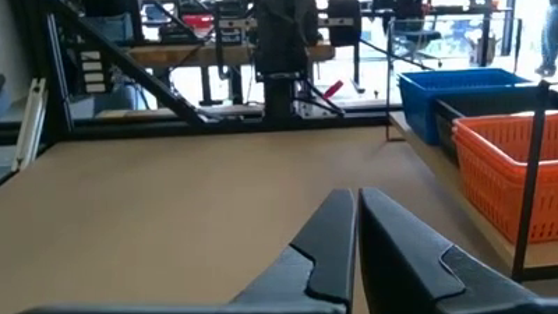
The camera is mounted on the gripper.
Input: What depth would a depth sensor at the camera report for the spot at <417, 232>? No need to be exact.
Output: Looks like 8 cm.
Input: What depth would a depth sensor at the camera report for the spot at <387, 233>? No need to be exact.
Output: Looks like 8 cm.
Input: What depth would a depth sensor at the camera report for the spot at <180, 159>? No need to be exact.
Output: Looks like 64 cm.
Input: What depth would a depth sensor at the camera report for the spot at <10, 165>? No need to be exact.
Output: Looks like 66 cm.
